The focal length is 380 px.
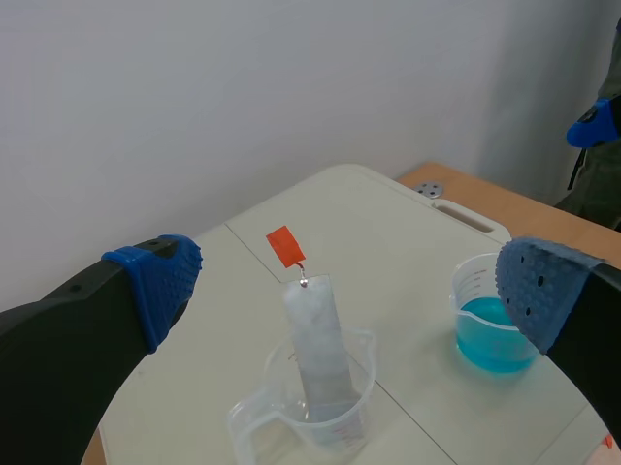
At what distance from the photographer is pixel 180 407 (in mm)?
403

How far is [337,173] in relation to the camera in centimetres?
70.7

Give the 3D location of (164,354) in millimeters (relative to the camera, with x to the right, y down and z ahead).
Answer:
(-181, 139, 462)

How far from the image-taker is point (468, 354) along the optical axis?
37.0 centimetres

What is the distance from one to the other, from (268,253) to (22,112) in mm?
396

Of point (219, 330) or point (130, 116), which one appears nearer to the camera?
point (219, 330)

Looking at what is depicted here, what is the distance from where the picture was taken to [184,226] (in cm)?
75.1

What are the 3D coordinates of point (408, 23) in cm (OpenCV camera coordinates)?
(20.6, -47.2, 82.1)

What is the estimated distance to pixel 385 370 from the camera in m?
0.390

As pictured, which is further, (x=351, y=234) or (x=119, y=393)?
(x=351, y=234)

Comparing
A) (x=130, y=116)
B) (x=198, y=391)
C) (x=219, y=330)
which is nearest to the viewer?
(x=198, y=391)

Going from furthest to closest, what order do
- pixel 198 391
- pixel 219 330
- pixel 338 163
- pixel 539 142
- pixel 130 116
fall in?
1. pixel 539 142
2. pixel 338 163
3. pixel 130 116
4. pixel 219 330
5. pixel 198 391

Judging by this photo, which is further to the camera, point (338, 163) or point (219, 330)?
point (338, 163)

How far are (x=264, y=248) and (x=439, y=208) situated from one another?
10.99 inches

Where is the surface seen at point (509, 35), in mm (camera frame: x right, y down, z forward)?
(534, -559, 1024)

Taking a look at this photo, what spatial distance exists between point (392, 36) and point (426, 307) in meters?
0.639

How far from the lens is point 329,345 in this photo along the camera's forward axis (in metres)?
0.329

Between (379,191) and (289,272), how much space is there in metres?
0.222

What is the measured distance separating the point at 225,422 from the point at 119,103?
0.497m

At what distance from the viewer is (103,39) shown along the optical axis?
1.772 ft

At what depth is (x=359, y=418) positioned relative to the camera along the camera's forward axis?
0.316 meters

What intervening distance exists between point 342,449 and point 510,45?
1.142 meters

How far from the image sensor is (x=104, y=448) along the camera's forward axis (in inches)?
15.04
